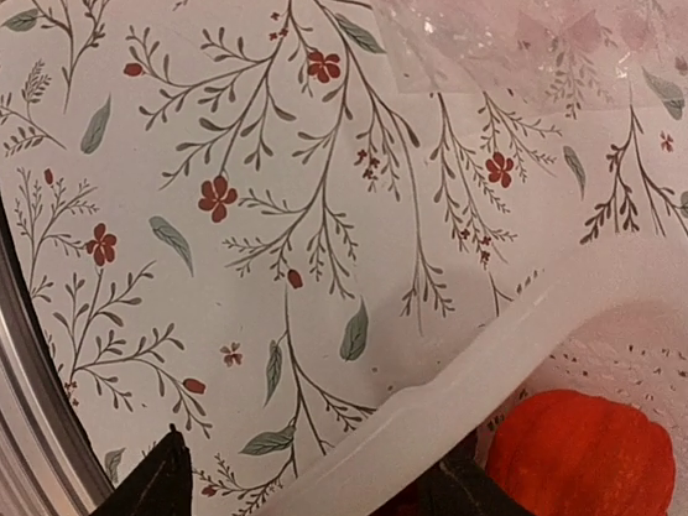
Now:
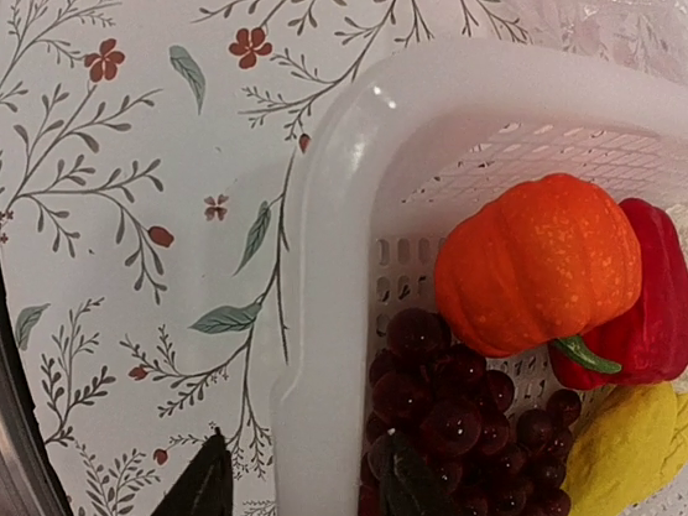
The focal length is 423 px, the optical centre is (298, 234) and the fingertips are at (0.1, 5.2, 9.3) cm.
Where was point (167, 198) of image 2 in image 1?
[190, 354]
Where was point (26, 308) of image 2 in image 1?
[109, 452]
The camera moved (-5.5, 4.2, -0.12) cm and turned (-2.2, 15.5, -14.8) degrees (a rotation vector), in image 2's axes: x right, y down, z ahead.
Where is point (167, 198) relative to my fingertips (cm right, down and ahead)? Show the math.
In image 1: (190, 354)
Lens distortion: small
Corrected for the turn = (190, 354) rotated by (2.2, -15.5, 14.8) degrees = (29, 300)
Disparity in x = 29 − 167 = -138 px
Pixels from centre = 29 − 298 = -269 px
Depth = (focal length × move right − pixels from centre × move ahead) / disparity = (423 × (-5.5) − (-269) × (-0.12)) / (-138) = (-2326.5 − 32.28) / (-138) = -2358.78 / (-138) = 17.1 cm
Right of the camera ≈ -5.5 cm
Down from the camera ≈ -1.5 cm
Offset = (right, down, depth) − fingertips = (-5.5, -1.5, 17.1) − (0.1, 5.2, 9.3) = (-5.6, -6.7, 7.8) cm
Between the fingers? no
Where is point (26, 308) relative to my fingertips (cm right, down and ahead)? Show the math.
In image 1: (109, 452)
Lens distortion: too large to triangulate
Depth by eye ≈ 15.8 cm
Right of the camera ≈ -12.0 cm
Down from the camera ≈ 3.3 cm
Offset = (right, down, depth) − fingertips = (-12.0, 3.3, 15.8) − (0.1, 5.2, 9.3) = (-12.1, -1.9, 6.5) cm
Between the fingers? no
